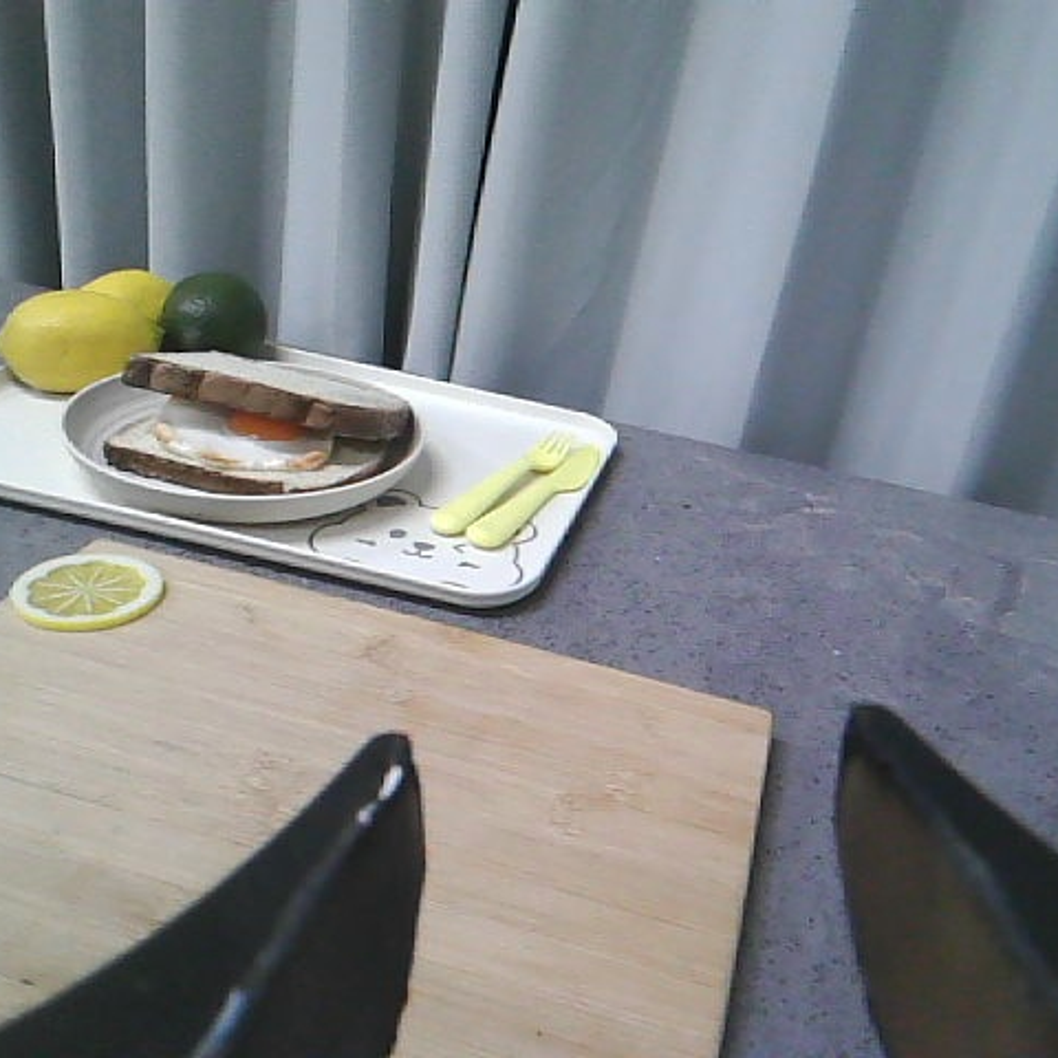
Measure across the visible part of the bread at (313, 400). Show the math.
Actual span ≈ 15.5 cm
Edges: (134, 357), (410, 424)
Apparent span = √((410 − 134)² + (424 − 357)²) = 284 px
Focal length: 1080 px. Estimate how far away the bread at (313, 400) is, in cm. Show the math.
Depth = focal length × actual span / apparent span = 1080 × 15.5 / 284 = 58.9 cm
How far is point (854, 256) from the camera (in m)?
0.759
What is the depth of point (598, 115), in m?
0.748
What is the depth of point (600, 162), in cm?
76.8
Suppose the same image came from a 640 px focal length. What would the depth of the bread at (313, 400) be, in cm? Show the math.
Depth = focal length × actual span / apparent span = 640 × 15.5 / 284 = 34.9 cm
